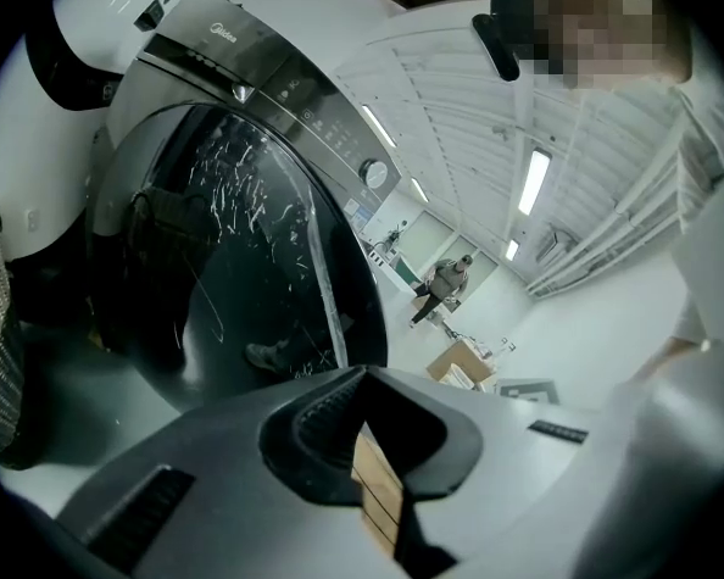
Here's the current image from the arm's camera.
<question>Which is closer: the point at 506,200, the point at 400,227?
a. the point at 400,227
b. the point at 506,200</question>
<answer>b. the point at 506,200</answer>
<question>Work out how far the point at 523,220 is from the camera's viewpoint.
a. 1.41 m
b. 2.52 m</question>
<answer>b. 2.52 m</answer>
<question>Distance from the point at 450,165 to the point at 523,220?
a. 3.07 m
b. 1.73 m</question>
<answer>b. 1.73 m</answer>
